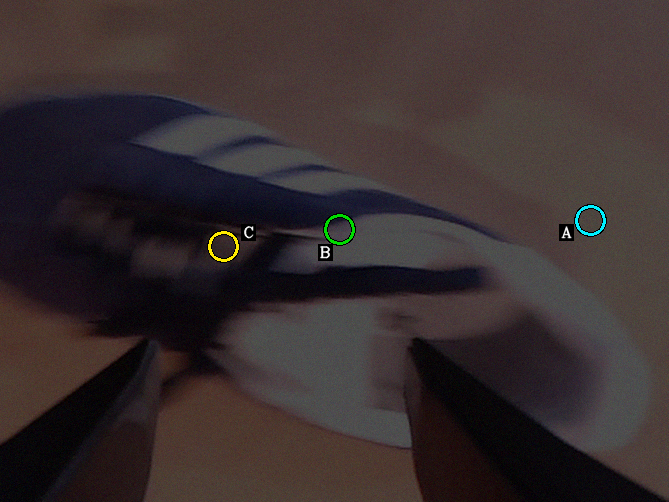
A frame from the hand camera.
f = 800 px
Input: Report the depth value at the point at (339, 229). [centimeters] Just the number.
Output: 25.7
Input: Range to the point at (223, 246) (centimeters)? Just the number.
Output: 26.4
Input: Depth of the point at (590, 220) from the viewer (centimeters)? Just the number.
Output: 34.1
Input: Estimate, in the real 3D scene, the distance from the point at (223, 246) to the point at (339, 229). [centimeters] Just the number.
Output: 3.9
